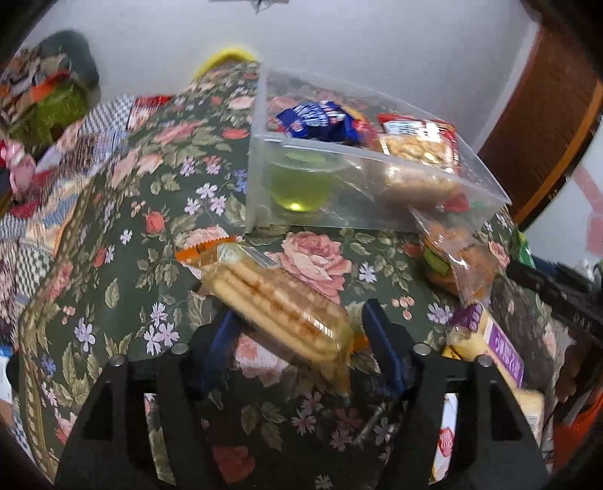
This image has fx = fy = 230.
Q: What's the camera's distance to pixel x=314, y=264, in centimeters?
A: 15.2 centimeters
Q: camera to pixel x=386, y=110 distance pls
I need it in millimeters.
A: 231 millimeters
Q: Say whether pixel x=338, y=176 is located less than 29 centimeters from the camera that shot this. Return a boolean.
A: true
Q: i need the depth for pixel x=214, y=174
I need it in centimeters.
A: 17.6 centimeters
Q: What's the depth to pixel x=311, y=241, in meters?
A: 0.162 meters
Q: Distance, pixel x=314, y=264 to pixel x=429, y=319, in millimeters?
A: 93 millimeters
